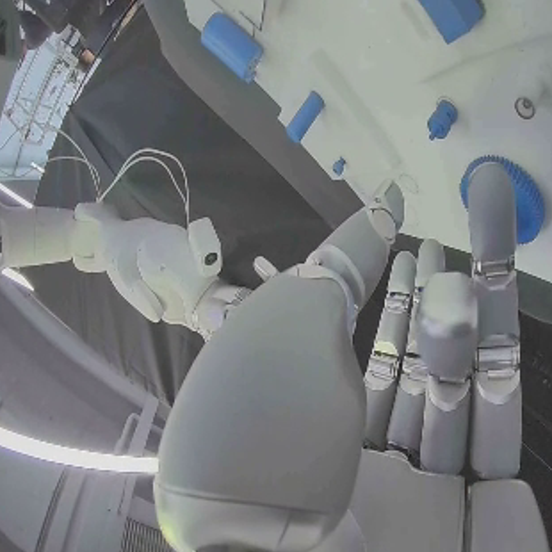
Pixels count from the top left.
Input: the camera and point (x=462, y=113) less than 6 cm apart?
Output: no
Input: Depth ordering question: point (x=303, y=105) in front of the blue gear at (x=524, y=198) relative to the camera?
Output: no
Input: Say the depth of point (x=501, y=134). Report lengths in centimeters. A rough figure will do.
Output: about 8 cm
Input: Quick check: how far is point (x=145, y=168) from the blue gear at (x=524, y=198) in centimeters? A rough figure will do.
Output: about 128 cm
